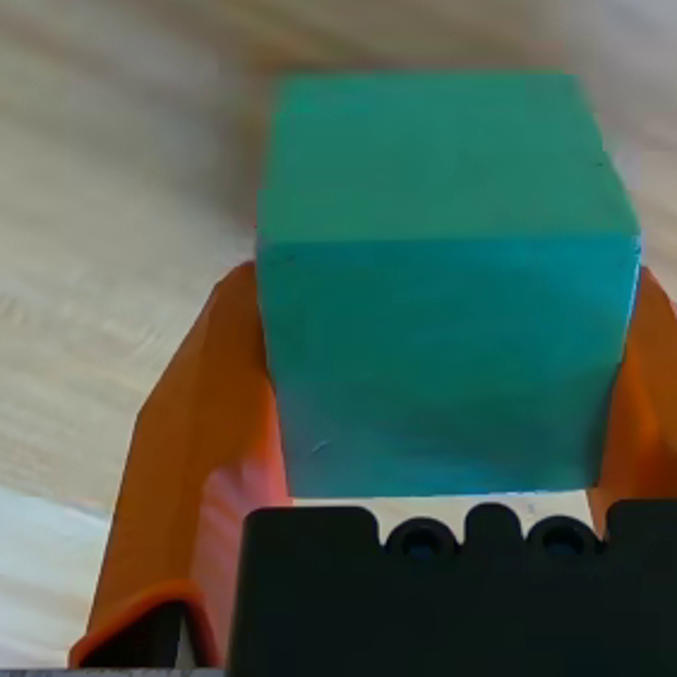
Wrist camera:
The physical width of the green cube seen at (x=438, y=274) comes out to 4.1 centimetres.
Looking through the camera, the green cube seen at (x=438, y=274) is about 10.0 centimetres away.
